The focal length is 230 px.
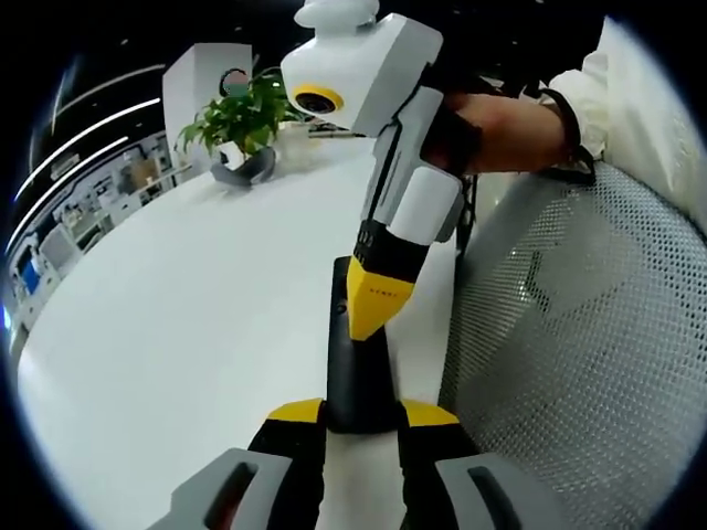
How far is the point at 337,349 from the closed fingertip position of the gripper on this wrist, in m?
0.019

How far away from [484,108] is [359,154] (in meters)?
0.733

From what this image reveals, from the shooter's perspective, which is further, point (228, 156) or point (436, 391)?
point (228, 156)

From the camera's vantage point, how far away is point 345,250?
24.9cm

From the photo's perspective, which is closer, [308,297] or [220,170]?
[308,297]

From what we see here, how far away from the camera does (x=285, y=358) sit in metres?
0.149

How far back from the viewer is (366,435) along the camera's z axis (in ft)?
0.343

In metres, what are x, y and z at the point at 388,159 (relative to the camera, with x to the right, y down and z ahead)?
(0.012, -0.067, 0.114)

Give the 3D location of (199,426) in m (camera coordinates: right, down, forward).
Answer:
(-0.109, 0.094, 0.101)

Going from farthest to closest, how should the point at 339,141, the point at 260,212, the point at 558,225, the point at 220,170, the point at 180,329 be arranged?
the point at 339,141
the point at 220,170
the point at 260,212
the point at 180,329
the point at 558,225

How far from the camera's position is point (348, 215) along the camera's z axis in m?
0.317

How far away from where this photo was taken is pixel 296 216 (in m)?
0.322

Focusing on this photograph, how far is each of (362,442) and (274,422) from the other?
0.175 feet

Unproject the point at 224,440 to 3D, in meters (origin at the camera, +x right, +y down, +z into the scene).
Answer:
(-0.086, 0.096, 0.099)

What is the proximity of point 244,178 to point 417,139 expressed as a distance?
1.630 ft

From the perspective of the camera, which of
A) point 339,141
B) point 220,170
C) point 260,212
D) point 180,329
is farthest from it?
point 339,141

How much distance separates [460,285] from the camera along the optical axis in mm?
206

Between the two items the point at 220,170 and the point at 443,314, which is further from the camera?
the point at 220,170

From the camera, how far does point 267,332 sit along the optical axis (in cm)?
16.5

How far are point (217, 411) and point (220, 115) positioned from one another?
0.672 metres

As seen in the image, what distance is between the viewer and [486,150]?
0.354ft

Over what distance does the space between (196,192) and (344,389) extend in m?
0.758

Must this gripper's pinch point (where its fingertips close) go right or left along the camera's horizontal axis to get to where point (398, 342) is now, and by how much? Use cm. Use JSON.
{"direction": "right", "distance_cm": 2.5}

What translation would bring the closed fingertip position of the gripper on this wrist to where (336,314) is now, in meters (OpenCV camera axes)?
(-0.018, -0.029, 0.034)

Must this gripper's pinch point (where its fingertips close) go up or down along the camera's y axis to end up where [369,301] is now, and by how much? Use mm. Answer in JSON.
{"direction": "up", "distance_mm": 41}

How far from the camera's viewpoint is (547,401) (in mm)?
83

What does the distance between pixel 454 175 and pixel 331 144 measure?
116.5 centimetres
